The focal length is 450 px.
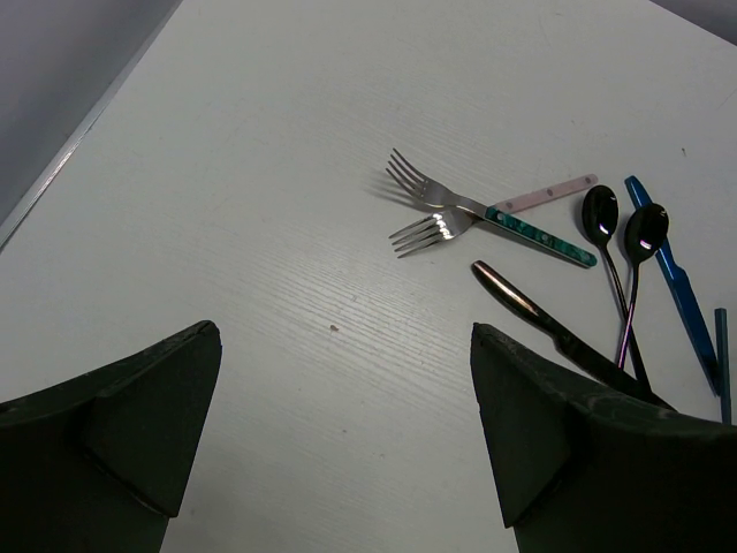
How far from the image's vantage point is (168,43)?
398 millimetres

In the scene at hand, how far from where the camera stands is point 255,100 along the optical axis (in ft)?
1.30

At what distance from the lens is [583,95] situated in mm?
457

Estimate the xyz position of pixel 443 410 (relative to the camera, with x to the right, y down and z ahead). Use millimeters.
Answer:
(67, 104, 361)

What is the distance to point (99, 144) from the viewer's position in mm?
367

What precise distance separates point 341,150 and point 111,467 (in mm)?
349

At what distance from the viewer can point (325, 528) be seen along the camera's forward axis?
0.33 meters

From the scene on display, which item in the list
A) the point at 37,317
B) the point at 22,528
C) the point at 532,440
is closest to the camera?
the point at 22,528

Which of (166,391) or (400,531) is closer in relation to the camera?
(166,391)

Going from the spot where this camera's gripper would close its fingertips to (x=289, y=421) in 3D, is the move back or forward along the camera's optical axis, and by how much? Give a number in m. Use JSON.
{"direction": "forward", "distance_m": 0.191}

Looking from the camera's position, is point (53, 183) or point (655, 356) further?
point (655, 356)

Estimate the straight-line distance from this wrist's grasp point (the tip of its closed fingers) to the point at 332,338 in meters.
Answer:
0.21

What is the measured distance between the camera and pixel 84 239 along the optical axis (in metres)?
0.35

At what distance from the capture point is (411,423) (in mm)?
355

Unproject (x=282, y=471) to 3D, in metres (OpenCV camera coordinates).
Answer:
(-0.057, 0.141, 0.332)

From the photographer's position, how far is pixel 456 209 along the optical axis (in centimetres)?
39.4

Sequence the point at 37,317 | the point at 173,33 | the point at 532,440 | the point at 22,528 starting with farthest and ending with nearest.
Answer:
the point at 173,33
the point at 37,317
the point at 532,440
the point at 22,528

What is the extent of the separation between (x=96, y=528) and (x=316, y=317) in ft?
0.92

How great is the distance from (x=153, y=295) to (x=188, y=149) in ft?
0.41

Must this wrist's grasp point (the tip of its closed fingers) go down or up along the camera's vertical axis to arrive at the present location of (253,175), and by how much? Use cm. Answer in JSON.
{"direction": "up", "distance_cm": 10.5}

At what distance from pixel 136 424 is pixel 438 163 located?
36.5cm

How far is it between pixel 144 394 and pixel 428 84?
0.41 m

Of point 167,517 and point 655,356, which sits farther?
point 655,356

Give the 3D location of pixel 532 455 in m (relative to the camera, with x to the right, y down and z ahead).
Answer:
(0.037, 0.037, 0.095)

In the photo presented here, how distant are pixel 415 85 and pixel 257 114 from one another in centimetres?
15.1

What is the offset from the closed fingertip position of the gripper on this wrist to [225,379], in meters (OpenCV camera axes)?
(-0.096, 0.058, 0.191)

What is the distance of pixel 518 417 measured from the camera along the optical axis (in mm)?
103
